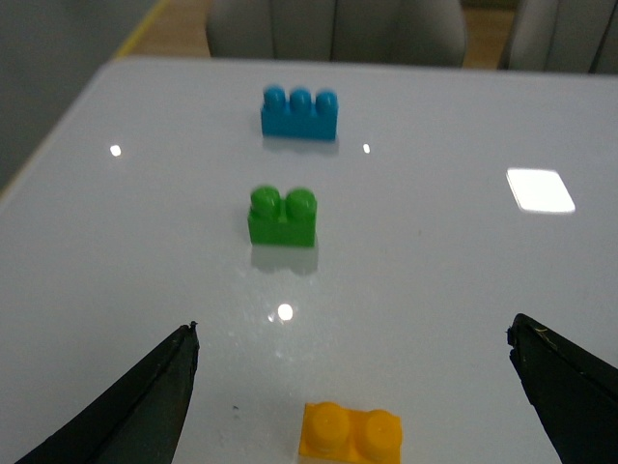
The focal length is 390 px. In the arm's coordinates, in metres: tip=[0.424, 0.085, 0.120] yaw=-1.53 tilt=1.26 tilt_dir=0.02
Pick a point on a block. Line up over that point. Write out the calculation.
Block: pixel (294, 118)
Going straight down, the gripper lands: below the image
Gap right in the image ≈ -0.014 m
Gap up in the image ≈ 0.381 m
Image right, in the arm's axes = (cos(yaw), sin(yaw)) = (cos(-1.53), sin(-1.53)) = (0.041, -0.999)
Image up, in the arm's axes = (-sin(yaw), cos(yaw)) = (0.999, 0.041)
Move = gap right · image right + gap up · image up = -0.014 · (0.041, -0.999) + 0.381 · (0.999, 0.041) = (0.380, 0.030) m
Target = tip + move = (0.424, 0.085) + (0.380, 0.030) = (0.804, 0.115) m
Length of the move = √(0.380² + 0.030²) = 0.381 m
Already lined up (within 0.02 m)? 0.381 ≥ 0.02, so no
